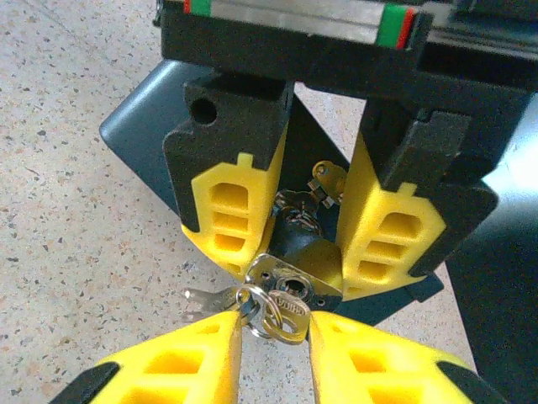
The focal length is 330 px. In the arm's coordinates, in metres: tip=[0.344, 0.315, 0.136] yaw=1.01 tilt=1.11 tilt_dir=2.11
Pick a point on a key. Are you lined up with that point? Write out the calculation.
Key: pixel (294, 309)
Where the gripper would land if it went straight down: (247, 331)
Error right in the picture ≈ 0.010 m
Error up in the picture ≈ 0.006 m
Picture right, in the arm's axes = (cos(yaw), sin(yaw)) = (cos(1.01), sin(1.01)) = (0.532, 0.847)
Picture up, in the arm's axes = (-sin(yaw), cos(yaw)) = (-0.847, 0.532)
Move = error right * picture right + error up * picture up = 0.010 * (0.532, 0.847) + 0.006 * (-0.847, 0.532) = (0.000, 0.012) m
Goal = tip + move = (0.344, 0.315) + (0.000, 0.012) = (0.344, 0.327) m
Distance to move = sqrt(0.000^2 + 0.012^2) = 0.012 m
Lined up (within 0.02 m)? 0.012 < 0.02, so yes
